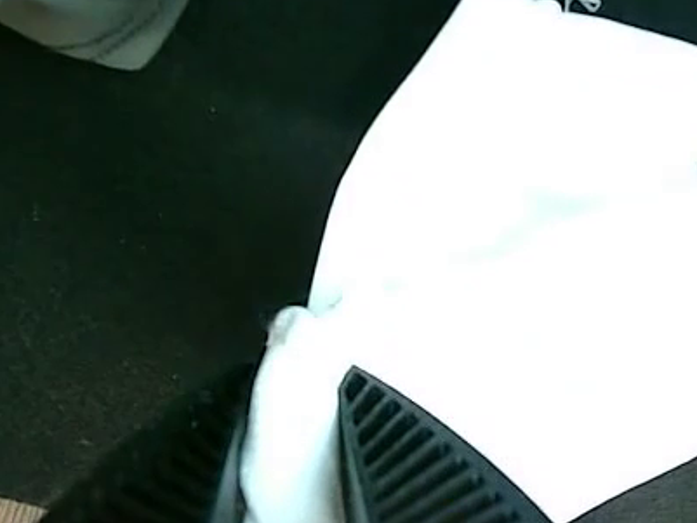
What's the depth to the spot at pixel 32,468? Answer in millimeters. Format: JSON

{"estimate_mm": 236}

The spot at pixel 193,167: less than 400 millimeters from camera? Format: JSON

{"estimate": true}

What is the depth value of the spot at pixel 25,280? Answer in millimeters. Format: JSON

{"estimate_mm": 208}

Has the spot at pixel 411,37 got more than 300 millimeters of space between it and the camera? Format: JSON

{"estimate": false}

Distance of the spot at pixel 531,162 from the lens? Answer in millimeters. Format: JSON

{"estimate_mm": 167}

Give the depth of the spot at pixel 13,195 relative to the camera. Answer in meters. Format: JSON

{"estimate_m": 0.197}

